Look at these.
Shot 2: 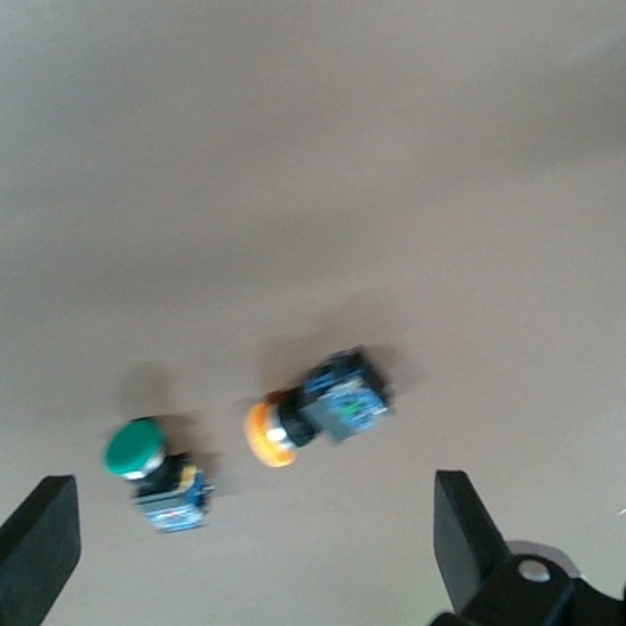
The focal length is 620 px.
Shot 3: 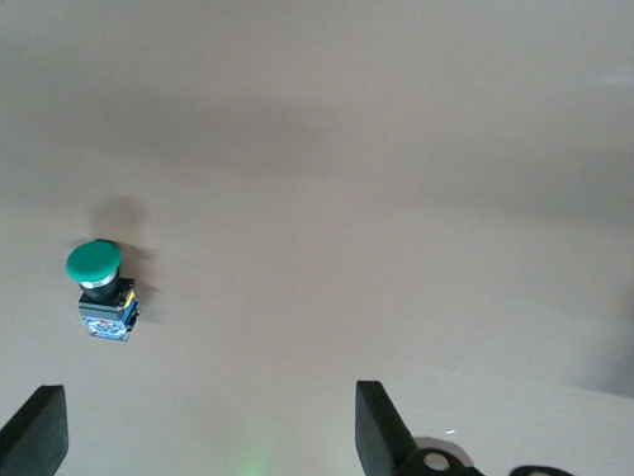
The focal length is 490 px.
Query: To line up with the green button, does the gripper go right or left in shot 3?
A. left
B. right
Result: A. left
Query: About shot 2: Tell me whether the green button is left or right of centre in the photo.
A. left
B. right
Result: A. left
